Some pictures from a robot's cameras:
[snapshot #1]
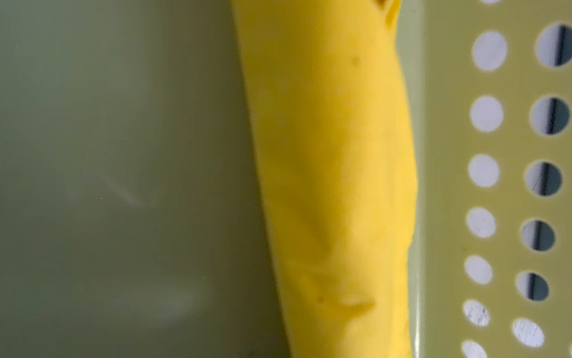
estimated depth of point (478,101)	8.8 centimetres
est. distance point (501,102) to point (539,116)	1.0 centimetres
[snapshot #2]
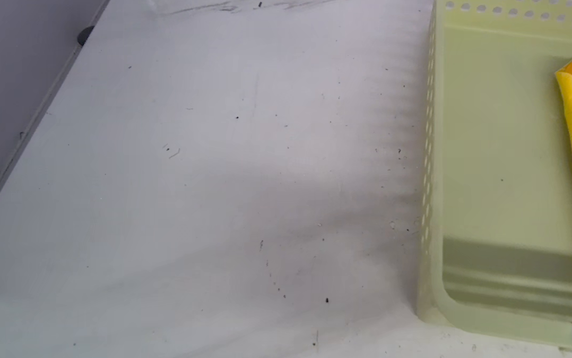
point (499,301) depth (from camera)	21.7 centimetres
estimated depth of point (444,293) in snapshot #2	15.0 centimetres
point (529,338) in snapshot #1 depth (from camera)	9.1 centimetres
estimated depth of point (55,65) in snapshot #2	39.8 centimetres
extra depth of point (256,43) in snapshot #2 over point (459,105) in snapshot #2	6.6 centimetres
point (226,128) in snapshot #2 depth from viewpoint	31.4 centimetres
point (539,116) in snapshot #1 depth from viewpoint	7.9 centimetres
